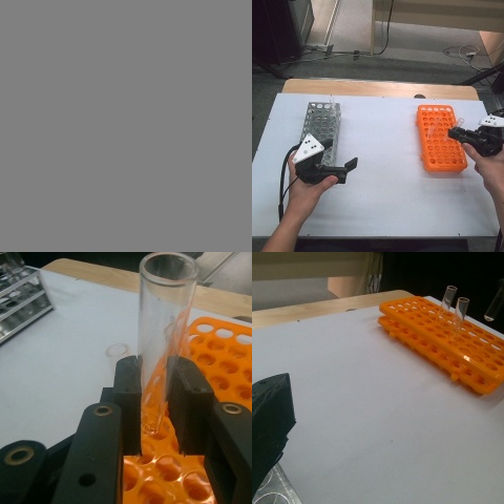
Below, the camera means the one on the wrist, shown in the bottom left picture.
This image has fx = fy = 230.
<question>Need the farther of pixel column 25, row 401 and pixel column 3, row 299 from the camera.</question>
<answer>Given pixel column 25, row 401 and pixel column 3, row 299, the farther one from the lens is pixel column 3, row 299.</answer>
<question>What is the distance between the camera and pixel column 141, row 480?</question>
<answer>The camera is separated from pixel column 141, row 480 by 16.0 cm.</answer>
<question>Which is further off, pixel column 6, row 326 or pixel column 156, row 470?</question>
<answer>Between pixel column 6, row 326 and pixel column 156, row 470, the greater distance from the camera belongs to pixel column 6, row 326.</answer>
